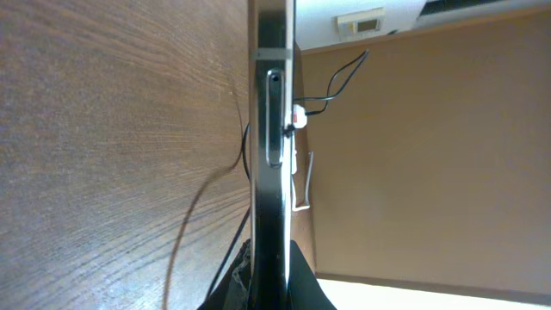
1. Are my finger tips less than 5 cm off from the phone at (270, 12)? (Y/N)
N
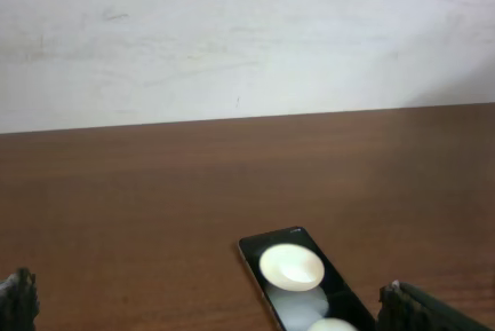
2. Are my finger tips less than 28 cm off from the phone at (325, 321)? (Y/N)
Y
